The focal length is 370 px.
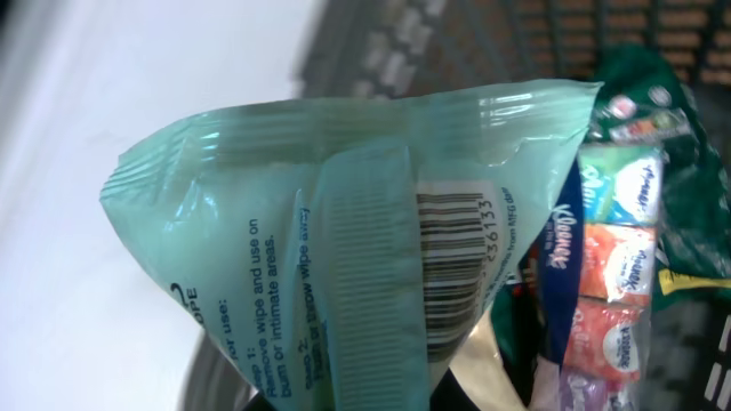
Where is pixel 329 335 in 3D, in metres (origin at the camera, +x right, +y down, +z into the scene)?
(-0.006, 0.020, 0.058)

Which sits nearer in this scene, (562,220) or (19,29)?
(562,220)

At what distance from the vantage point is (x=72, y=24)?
0.955ft

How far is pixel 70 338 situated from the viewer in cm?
34.1

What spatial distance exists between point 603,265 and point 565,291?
0.100 feet

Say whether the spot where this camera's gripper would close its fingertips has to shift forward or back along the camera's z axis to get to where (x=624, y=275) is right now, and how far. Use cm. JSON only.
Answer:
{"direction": "forward", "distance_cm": 14.1}

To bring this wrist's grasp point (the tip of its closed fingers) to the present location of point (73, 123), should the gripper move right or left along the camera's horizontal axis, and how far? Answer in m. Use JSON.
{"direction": "left", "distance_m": 0.245}

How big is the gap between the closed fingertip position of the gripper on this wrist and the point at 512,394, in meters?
0.256

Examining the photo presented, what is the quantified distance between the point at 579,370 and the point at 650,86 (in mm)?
214

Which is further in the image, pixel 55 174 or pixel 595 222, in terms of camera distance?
pixel 55 174

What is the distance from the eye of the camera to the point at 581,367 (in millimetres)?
254

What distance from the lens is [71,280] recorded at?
13.03 inches

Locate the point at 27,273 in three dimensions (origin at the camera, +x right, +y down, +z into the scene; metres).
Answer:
(-0.299, 0.060, 0.322)

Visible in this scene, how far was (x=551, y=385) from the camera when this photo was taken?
0.269m

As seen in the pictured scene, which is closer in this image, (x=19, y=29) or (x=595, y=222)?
(x=595, y=222)

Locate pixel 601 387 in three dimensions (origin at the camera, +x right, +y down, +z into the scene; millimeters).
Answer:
(157, 123, 248)

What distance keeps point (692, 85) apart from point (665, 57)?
0.127 ft

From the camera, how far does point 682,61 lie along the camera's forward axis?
287 mm

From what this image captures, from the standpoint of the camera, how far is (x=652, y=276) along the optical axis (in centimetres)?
23.6

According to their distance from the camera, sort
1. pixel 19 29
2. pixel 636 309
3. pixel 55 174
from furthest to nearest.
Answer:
pixel 55 174, pixel 19 29, pixel 636 309

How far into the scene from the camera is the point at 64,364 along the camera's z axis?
0.344 metres

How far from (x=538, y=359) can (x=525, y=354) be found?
0.108ft

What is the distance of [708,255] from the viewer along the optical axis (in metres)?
0.285

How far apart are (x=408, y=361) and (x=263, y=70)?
31.6 centimetres

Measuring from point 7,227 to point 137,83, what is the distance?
167mm

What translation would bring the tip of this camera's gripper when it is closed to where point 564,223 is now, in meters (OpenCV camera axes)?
(0.136, -0.022, 0.158)

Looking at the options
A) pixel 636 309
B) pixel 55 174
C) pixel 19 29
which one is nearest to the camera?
pixel 636 309
